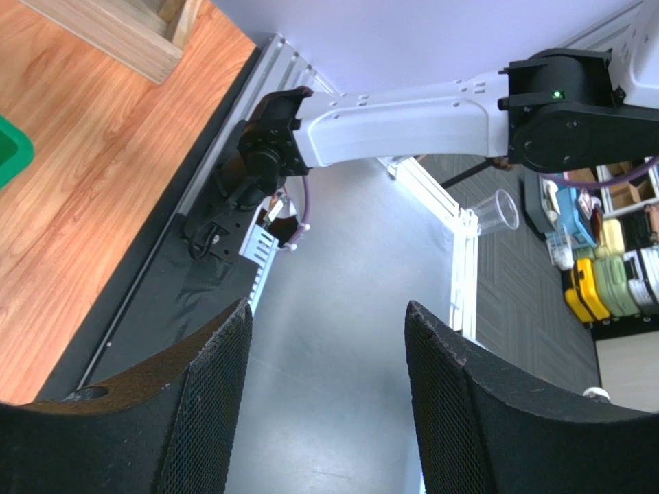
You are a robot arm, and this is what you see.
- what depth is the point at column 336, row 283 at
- about 629 mm
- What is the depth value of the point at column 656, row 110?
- about 319 mm
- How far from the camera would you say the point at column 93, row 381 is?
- about 383 mm
